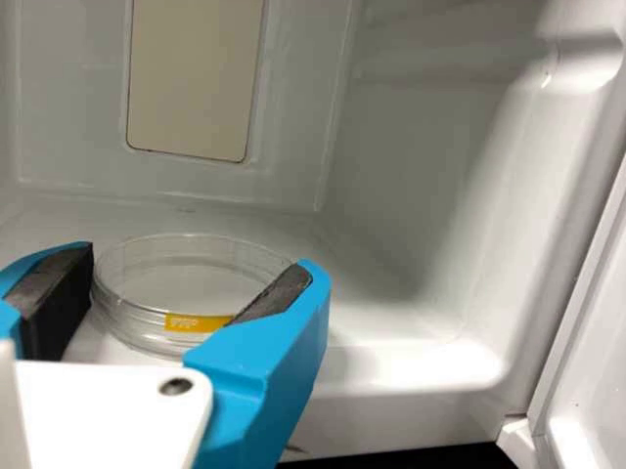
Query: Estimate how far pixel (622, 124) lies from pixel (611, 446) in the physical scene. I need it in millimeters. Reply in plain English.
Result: The estimated distance from pixel (622, 124) to pixel (611, 446) is 93 millimeters.
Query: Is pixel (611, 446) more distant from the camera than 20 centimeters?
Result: nope
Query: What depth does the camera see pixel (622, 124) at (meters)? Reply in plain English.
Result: The camera sees pixel (622, 124) at a depth of 0.127 meters.
